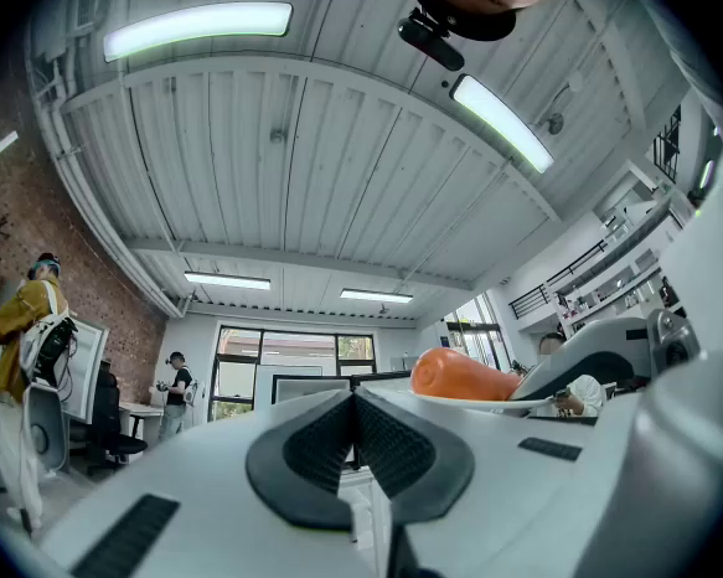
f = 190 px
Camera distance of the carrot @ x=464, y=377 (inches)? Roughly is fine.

4 in

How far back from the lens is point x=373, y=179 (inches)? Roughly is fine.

66 in

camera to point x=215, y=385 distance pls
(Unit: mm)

2903 mm

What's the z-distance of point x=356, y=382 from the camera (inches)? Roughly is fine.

35 in

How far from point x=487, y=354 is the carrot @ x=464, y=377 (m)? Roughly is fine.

7.64 m

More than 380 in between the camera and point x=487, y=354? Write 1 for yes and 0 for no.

0

